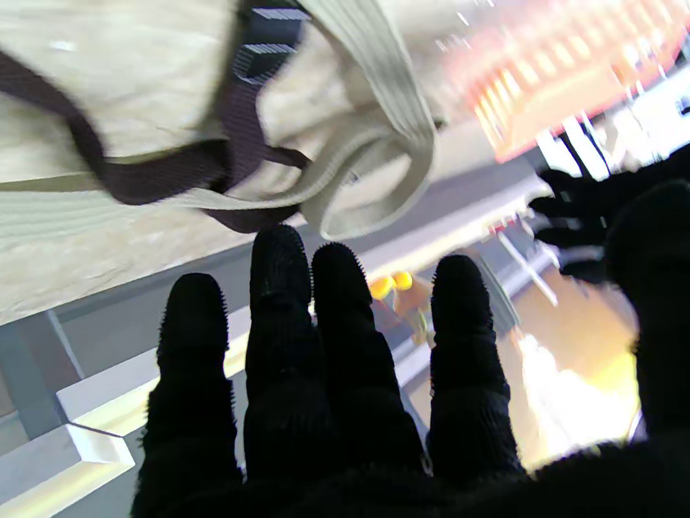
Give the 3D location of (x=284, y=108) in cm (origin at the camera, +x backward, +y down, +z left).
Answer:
(-28.5, -10.8, 4.3)

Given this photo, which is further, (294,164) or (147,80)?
(294,164)

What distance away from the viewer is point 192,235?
428 mm

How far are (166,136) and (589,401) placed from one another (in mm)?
820

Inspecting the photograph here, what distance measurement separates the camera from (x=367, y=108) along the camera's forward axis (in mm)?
353

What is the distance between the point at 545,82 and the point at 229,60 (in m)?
0.41

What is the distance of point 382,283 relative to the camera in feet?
2.10

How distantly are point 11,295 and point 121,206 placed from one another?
14.2 centimetres

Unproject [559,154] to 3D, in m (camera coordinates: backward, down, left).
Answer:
(-1.188, -0.326, -0.669)

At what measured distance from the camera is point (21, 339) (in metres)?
0.40

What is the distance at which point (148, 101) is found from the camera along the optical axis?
21.1cm

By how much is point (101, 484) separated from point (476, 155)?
804 mm

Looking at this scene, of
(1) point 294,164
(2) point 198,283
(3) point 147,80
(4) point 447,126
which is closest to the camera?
(2) point 198,283

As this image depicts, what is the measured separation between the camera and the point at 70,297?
421mm

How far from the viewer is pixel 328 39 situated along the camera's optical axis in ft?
0.78

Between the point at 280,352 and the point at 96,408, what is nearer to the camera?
the point at 280,352

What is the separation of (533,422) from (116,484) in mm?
593

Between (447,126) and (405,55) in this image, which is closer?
(405,55)

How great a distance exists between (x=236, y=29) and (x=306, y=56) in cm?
5.6

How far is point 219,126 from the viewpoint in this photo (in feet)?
0.87

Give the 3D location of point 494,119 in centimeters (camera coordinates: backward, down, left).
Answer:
(-52.1, -18.8, -20.3)

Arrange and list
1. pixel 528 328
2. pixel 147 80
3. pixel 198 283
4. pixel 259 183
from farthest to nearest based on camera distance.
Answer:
pixel 528 328 > pixel 259 183 > pixel 147 80 > pixel 198 283

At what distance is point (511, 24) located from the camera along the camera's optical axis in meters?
0.35
